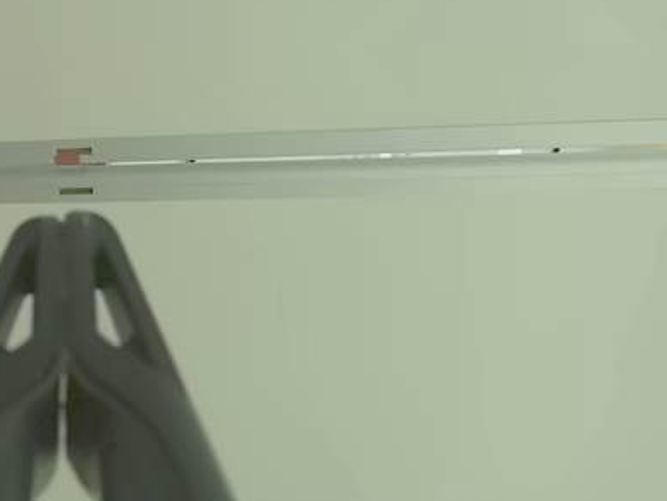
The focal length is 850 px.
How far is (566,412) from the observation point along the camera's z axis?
3.691 feet

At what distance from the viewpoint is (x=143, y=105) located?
799 mm

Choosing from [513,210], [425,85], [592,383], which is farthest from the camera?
[592,383]

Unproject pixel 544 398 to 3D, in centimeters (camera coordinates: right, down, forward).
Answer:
(22.8, 16.8, 110.7)

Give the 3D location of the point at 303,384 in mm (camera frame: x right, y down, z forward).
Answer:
(-36, 155, 1028)

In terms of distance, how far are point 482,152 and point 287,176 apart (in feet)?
0.615

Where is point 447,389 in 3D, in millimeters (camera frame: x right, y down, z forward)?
(122, 158, 1072)

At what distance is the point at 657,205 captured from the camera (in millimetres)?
986

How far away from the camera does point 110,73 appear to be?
77.0 centimetres

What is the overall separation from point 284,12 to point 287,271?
0.284 m

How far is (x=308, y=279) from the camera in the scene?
37.26 inches

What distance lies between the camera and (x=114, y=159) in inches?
32.21

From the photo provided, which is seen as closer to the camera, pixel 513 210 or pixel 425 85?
pixel 425 85

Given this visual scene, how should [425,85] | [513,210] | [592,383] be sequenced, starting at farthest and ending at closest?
[592,383], [513,210], [425,85]

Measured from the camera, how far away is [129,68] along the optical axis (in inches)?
30.42

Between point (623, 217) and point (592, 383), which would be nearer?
point (623, 217)

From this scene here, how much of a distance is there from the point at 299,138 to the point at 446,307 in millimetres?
269

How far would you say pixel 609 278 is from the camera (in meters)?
1.024

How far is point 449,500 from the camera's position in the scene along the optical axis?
1.174 metres

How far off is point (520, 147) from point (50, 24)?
0.469 m

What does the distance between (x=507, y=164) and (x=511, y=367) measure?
266mm

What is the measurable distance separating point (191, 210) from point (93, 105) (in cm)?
15.4
